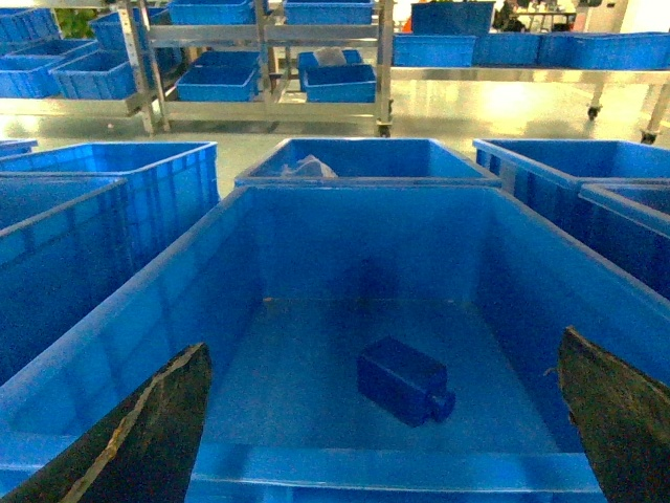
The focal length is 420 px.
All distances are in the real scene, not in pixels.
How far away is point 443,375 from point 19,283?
38.3cm

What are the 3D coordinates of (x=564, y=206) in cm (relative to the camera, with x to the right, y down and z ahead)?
(29.6, -7.3, 56.2)

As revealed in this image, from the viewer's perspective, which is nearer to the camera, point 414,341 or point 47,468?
point 47,468

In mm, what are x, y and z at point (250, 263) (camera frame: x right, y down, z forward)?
(-114, 3, 510)

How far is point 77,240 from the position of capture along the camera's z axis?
0.46 metres

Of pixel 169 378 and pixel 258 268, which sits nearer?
pixel 169 378

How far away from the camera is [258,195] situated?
0.52 m

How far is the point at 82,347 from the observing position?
19.8cm

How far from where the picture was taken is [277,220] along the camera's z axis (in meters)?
0.53

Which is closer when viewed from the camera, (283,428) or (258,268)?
(283,428)

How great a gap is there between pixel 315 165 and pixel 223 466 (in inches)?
25.91

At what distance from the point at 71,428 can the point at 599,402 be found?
211 mm

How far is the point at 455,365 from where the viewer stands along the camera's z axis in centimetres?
44.0

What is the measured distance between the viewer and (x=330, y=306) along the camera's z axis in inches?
21.78

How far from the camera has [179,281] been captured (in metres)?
0.31

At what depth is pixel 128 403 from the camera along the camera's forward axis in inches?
2.96

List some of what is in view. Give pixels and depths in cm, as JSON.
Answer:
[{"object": "blue bin", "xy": [127, 315], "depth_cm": 23.6}]

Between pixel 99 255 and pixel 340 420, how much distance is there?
35.2 cm
